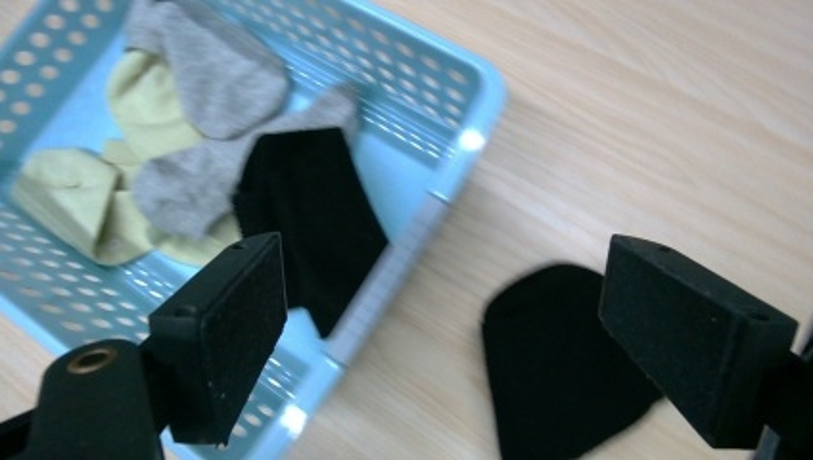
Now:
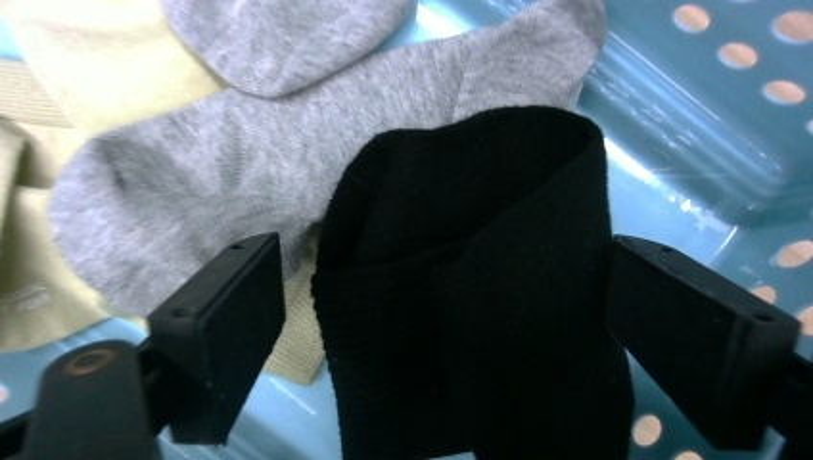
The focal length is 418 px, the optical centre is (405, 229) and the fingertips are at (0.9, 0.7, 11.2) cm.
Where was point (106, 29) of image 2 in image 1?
[159, 123]
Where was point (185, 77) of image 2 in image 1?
[189, 137]
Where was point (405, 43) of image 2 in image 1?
[284, 113]
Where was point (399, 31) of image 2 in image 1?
[282, 109]
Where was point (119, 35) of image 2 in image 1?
[164, 124]
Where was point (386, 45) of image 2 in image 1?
[276, 114]
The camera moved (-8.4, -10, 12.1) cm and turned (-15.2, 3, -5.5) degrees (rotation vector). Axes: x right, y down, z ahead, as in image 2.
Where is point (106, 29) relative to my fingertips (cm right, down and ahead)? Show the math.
In image 1: (159, 123)
Lens distortion: small
Without the rotation = (159, 123) rotated by (15.2, -3, 5.5) degrees = (114, -43)
Shift in y = -43 - 29 = -72 px
Pixels from centre = -43 - 229 = -272 px
Depth = (focal length * move down - pixels from centre * move ahead) / shift = (418 * (-10) - (-272) * 12.1) / (-72) = (-4180 - (-3291.2)) / (-72) = -888.8 / (-72) = 12.3 cm
Right of the camera = (x - centre x) * depth / focal length = (106 - 405) * 12.3 / 418 = -8.8 cm
Down from the camera = (y - centre y) * depth / focal length = (29 - 229) * 12.3 / 418 = -5.9 cm
Offset = (right, down, depth) - fingertips = (-8.8, -5.9, 12.3) - (0.9, 0.7, 11.2) = (-9.7, -6.6, 1.1) cm
Would closing now pinch that exact spot? no
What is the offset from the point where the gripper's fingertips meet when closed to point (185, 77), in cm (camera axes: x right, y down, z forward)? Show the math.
In image 1: (189, 137)
Lens distortion: small
Without the rotation = (189, 137) rotated by (15.2, -3, 5.5) degrees = (151, -20)
Shift in y = -20 - 77 = -97 px
Pixels from centre = -20 - 229 = -249 px
Depth = (focal length * move down - pixels from centre * move ahead) / shift = (418 * (-10) - (-249) * 12.1) / (-97) = (-4180 - (-3012.9)) / (-97) = -1167.1 / (-97) = 12.0 cm
Right of the camera = (x - centre x) * depth / focal length = (185 - 405) * 12.0 / 418 = -6.3 cm
Down from the camera = (y - centre y) * depth / focal length = (77 - 229) * 12.0 / 418 = -4.4 cm
Offset = (right, down, depth) - fingertips = (-6.3, -4.4, 12.0) - (0.9, 0.7, 11.2) = (-7.2, -5.1, 0.8) cm
Would closing now pinch that exact spot? no
